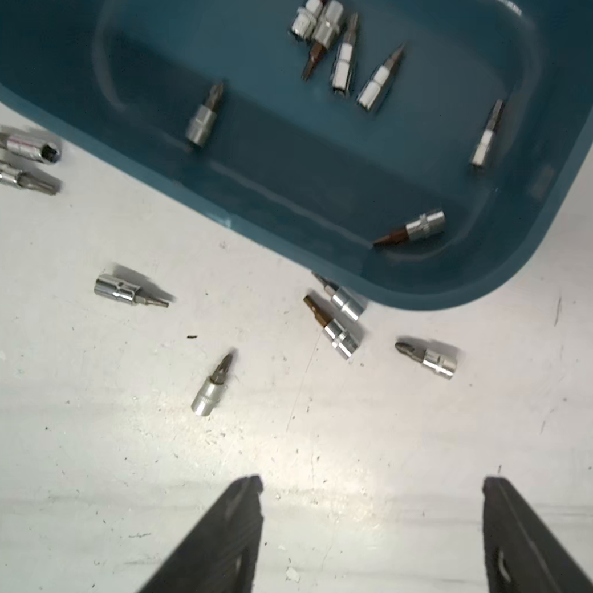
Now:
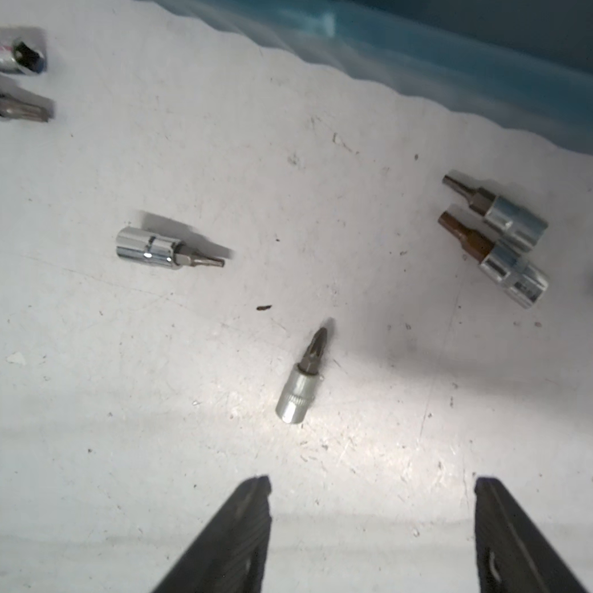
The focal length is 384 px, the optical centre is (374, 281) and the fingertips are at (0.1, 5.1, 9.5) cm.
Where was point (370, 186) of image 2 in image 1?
[269, 269]
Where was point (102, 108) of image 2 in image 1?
[97, 191]
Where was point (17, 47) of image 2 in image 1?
[44, 147]
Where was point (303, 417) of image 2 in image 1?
[209, 413]
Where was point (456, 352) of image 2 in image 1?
[313, 377]
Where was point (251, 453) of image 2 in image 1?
[170, 436]
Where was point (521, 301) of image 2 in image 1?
[344, 353]
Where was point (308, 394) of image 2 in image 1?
[214, 397]
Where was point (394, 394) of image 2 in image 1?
[272, 402]
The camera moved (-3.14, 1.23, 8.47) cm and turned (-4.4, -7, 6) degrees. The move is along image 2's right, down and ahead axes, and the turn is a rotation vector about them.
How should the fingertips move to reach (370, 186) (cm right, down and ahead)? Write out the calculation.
In image 1: (269, 269)
Lens distortion: small
Corrected for the turn = (269, 269) rotated by (4.4, 7, -6) degrees = (315, 248)
Shift in y = 248 - 186 = 62 px
Pixels from centre = 248 - 281 = -33 px
Depth = (focal length * move down - pixels from centre * move ahead) / shift = (384 * 1.23 - (-33) * 8.47) / 62 = (472.32 - (-279.51)) / 62 = 751.83 / 62 = 12.1 cm
Right of the camera ~ -0.1 cm
Down from the camera ~ -2.8 cm
From the fingertips = (right, down, depth) - fingertips = (-0.1, -2.8, 12.1) - (0.1, 5.1, 9.5) = (-0.2, -7.9, 2.6) cm
Is that point where the fingertips would close? no
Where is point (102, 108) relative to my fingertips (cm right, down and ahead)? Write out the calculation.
In image 1: (97, 191)
Lens distortion: small
Corrected for the turn = (97, 191) rotated by (4.4, 7, -6) degrees = (150, 193)
Shift in y = 193 - 108 = 85 px
Pixels from centre = 193 - 281 = -88 px
Depth = (focal length * move down - pixels from centre * move ahead) / shift = (384 * 1.23 - (-88) * 8.47) / 85 = (472.32 - (-745.36)) / 85 = 1217.68 / 85 = 14.3 cm
Right of the camera ~ -10.1 cm
Down from the camera ~ -6.1 cm
From the fingertips = (right, down, depth) - fingertips = (-10.1, -6.1, 14.3) - (0.1, 5.1, 9.5) = (-10.2, -11.2, 4.8) cm
Is that point where the fingertips would close? no
